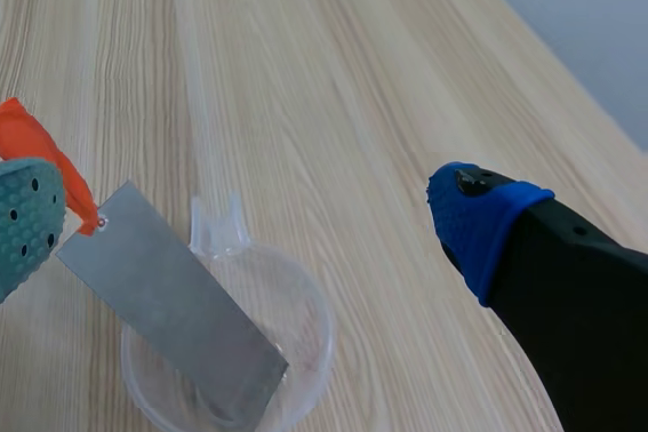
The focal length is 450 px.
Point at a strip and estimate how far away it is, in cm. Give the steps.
Position in the image: (174, 301)
Opposite edges: (150, 345), (217, 281)
Span in the image = sqrt((217 - 150)^2 + (345 - 281)^2) = 93 px
Actual span: about 4.2 cm
Distance from the camera = focal length * actual span / span in the image = 450 * 4.2 / 93 = 20.3 cm
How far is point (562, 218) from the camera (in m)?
0.08
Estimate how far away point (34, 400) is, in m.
0.25
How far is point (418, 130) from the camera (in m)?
0.40
